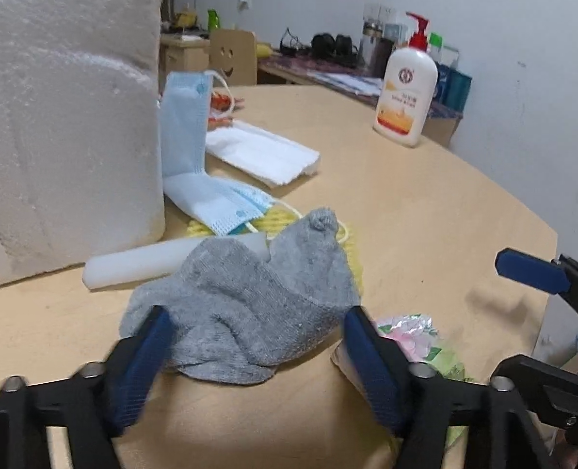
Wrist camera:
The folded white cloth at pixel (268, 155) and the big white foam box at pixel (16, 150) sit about 20.6cm from each other.
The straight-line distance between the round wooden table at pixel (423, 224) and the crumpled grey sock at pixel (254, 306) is 19.5cm.
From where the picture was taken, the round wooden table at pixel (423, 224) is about 25.4cm away.
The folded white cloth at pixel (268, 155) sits 26.4cm from the camera.
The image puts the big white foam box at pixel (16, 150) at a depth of 8.8cm.
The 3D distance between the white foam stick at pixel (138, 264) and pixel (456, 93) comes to 110.8cm.
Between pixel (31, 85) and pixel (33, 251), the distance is 9.4cm.
